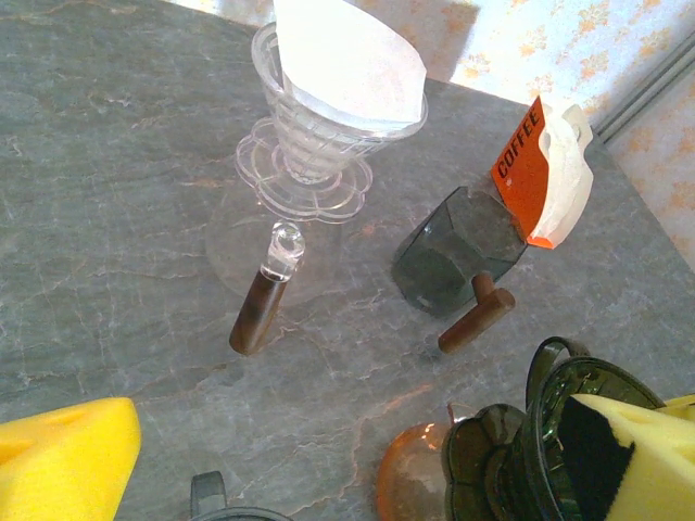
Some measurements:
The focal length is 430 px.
camera depth of the point at (x=151, y=358) ... 298 millimeters
depth to the point at (x=588, y=156) ... 755 millimeters
the point at (x=160, y=268) distance from the point at (x=442, y=375) ... 256 millimeters
less depth (the point at (x=442, y=375) vs the point at (x=626, y=479)) ... the point at (x=626, y=479)
the point at (x=572, y=294) depth from viewpoint ... 512 millimeters
closer to viewer the point at (x=160, y=268) vs the point at (x=462, y=434) ... the point at (x=462, y=434)
distance the point at (x=462, y=434) to the point at (x=626, y=479) ... 176 millimeters
